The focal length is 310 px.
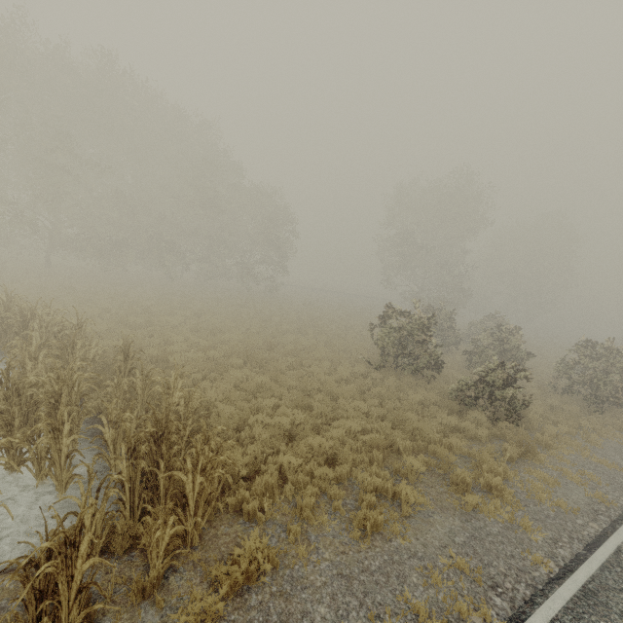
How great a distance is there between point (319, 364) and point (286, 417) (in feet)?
18.9

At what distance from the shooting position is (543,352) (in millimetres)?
30609

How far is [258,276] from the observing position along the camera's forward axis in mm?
34531

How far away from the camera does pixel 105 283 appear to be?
2467 centimetres

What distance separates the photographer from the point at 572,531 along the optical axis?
6.74 m

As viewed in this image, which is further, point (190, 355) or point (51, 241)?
point (51, 241)

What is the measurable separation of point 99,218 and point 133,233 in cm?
301

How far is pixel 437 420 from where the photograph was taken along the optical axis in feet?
35.1

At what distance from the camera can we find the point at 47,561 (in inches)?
130

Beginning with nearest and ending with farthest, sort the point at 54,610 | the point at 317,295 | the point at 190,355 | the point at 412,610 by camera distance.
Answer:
the point at 54,610, the point at 412,610, the point at 190,355, the point at 317,295

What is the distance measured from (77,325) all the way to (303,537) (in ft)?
31.4

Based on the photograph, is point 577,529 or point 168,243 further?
point 168,243

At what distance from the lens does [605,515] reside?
7.48 m

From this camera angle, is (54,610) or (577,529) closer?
(54,610)

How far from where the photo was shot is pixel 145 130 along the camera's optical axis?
27.6 m

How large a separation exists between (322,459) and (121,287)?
21.9 metres

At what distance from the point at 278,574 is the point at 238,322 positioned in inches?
601

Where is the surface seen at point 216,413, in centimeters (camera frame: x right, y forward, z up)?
(-270, 885, -289)

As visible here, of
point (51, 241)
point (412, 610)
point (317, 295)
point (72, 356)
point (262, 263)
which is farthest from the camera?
point (317, 295)

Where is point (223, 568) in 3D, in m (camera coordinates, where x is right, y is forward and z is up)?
(-1.16, 4.09, -3.37)

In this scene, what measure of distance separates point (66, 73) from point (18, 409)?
27.0 m

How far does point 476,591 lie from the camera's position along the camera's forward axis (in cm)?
498

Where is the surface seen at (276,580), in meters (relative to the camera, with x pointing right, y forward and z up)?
(-0.51, 4.60, -3.97)
